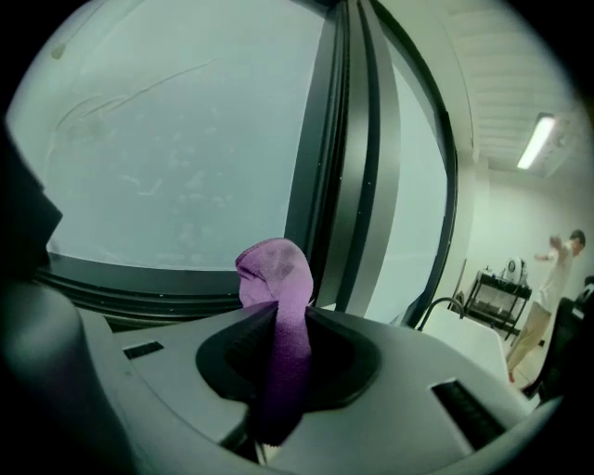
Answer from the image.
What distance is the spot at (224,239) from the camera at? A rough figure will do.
Maybe 18 cm.
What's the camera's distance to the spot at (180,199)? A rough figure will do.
Around 13 cm.
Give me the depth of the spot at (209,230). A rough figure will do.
16 cm.
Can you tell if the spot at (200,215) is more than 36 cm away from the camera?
No.
